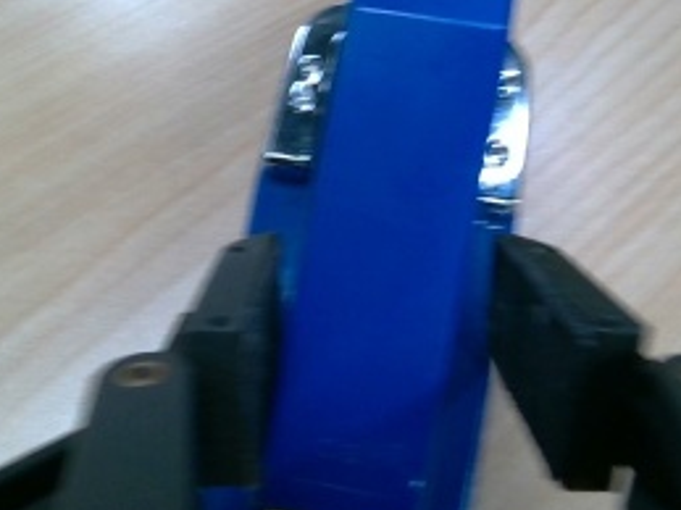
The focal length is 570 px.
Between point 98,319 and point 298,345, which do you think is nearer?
point 298,345

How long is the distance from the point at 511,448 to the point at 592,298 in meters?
0.051

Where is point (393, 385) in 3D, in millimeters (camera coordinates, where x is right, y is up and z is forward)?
(7, -18, 80)

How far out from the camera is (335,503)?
0.260 ft

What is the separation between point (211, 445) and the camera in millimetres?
72

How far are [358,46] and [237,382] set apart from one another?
52mm

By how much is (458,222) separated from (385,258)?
0.47 inches

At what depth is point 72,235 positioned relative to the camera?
13.1cm

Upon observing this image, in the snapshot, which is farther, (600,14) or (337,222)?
(600,14)

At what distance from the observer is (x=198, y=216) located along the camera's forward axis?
13.2 centimetres

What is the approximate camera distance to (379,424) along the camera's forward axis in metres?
0.080

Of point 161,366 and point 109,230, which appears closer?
point 161,366

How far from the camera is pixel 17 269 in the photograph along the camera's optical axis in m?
0.128

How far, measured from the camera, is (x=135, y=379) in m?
0.067

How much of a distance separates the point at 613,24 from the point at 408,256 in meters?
0.118

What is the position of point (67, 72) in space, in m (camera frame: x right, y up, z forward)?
(-0.071, 0.047, 0.147)

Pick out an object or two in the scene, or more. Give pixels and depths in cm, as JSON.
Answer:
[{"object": "stapler", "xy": [403, 243], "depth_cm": 8.3}]

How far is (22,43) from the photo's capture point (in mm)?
150
